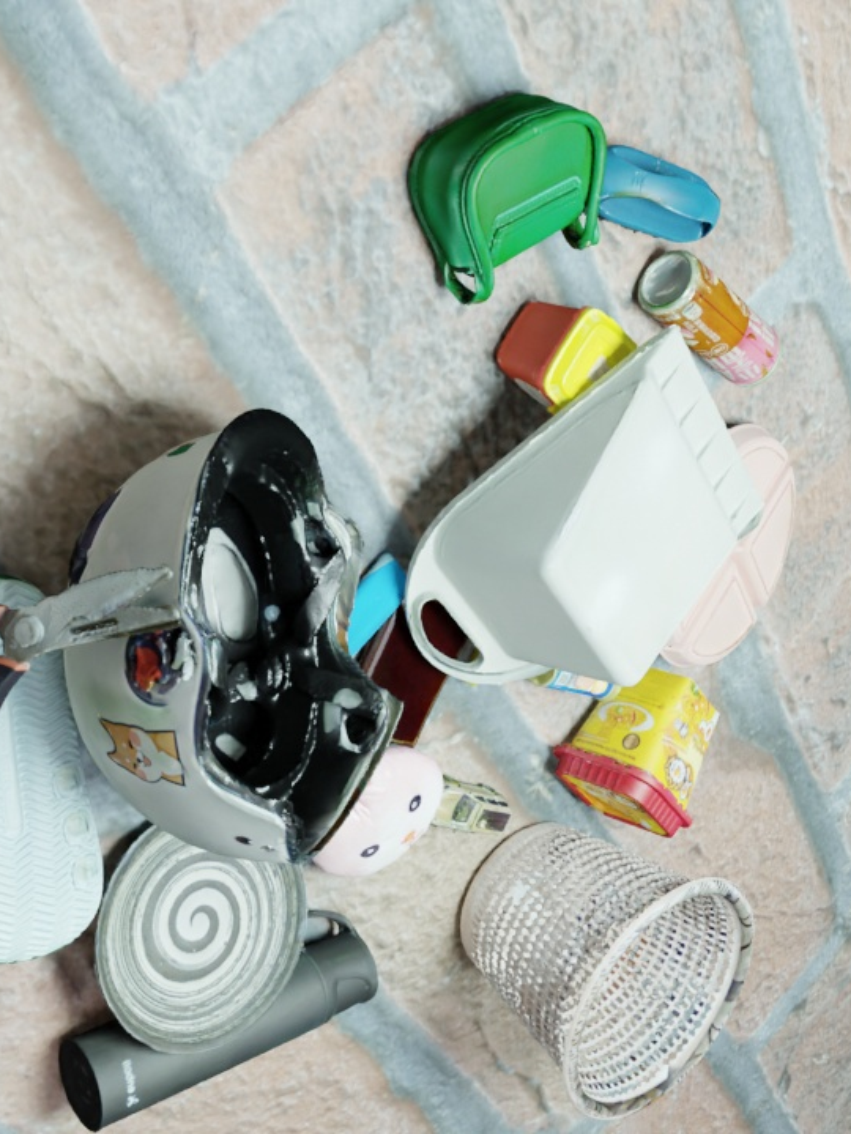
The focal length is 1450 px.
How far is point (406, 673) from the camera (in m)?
1.110
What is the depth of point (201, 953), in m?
1.033
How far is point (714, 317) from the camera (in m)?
1.151
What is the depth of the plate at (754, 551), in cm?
130.3
